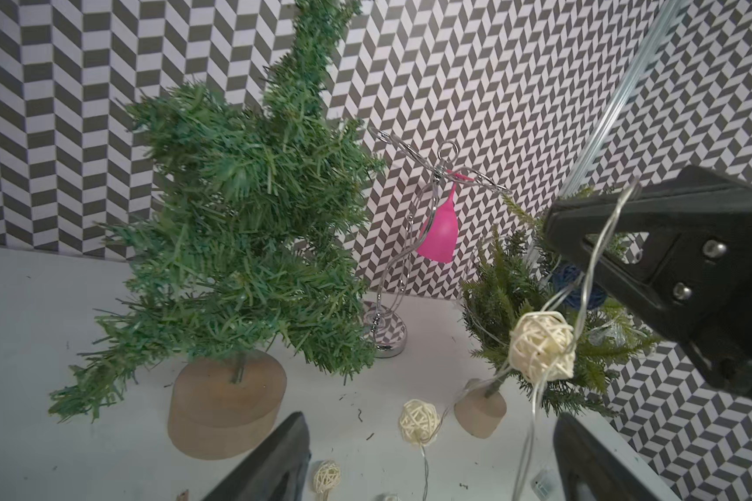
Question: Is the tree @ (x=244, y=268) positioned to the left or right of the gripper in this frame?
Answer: Left.

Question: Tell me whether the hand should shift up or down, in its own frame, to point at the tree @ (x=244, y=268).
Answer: Down.

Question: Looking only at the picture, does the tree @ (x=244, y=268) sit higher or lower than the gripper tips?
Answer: Higher.

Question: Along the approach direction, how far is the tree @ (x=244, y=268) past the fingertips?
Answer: 134 mm.

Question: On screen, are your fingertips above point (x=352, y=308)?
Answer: No.

